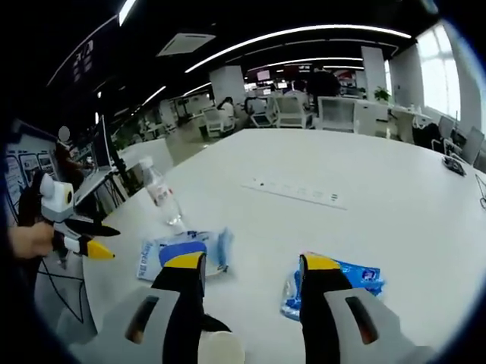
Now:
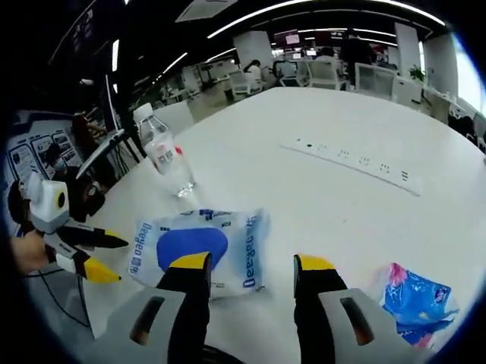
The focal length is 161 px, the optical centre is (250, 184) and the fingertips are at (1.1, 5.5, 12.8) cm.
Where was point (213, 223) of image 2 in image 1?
[197, 238]
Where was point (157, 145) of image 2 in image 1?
[157, 187]
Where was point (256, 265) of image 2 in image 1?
[224, 262]
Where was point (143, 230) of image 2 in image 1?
[146, 246]
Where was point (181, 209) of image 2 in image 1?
[174, 232]
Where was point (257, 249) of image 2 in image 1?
[225, 253]
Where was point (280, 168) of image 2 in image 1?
[240, 202]
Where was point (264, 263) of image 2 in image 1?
[229, 262]
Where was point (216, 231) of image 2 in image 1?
[198, 243]
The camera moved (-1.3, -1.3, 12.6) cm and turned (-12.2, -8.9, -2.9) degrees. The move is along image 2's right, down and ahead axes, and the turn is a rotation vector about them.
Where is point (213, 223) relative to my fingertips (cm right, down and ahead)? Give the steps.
Match in image 1: (197, 238)
Lens distortion: too large to triangulate
Depth ≈ 20.5 cm
Right of the camera ≈ -4.8 cm
Down from the camera ≈ 5.1 cm
Offset = (right, down, depth) - fingertips = (-4.8, 5.1, 20.5) - (1.1, 5.5, 12.8) = (-5.9, -0.4, 7.7) cm
If I closed now, would that point be between the fingertips? no
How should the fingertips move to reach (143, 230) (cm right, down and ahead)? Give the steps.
Match in image 1: (146, 246)
Lens distortion: too large to triangulate
Depth ≈ 21.0 cm
Right of the camera ≈ -17.3 cm
Down from the camera ≈ 7.3 cm
Offset = (right, down, depth) - fingertips = (-17.3, 7.3, 21.0) - (1.1, 5.5, 12.8) = (-18.4, 1.8, 8.2) cm
If I closed now, would that point be between the fingertips? no
